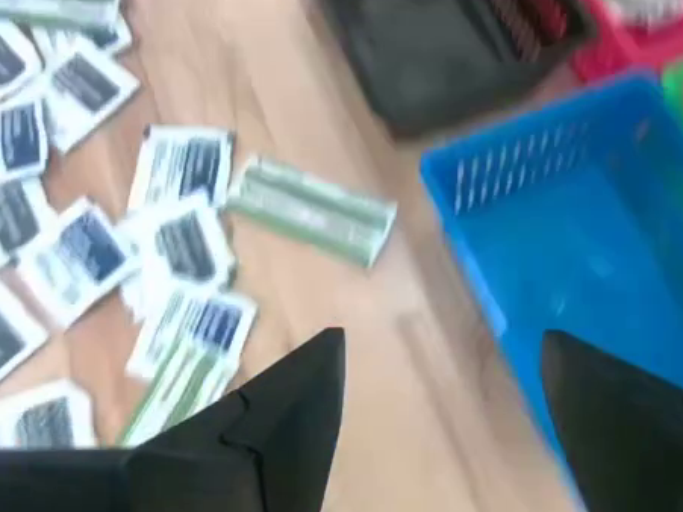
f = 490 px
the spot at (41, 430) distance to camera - 24 cm
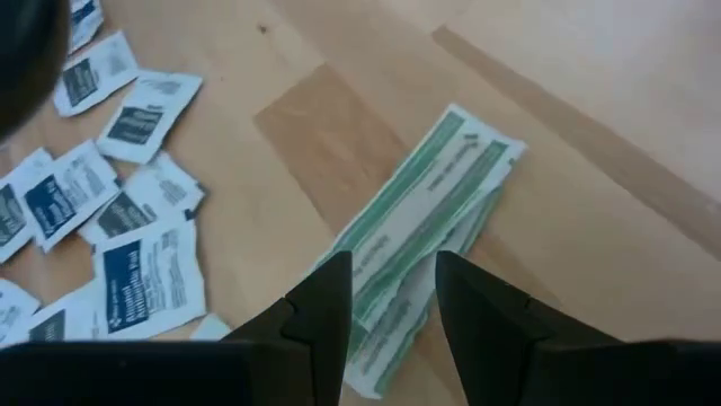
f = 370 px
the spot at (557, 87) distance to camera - 14 cm
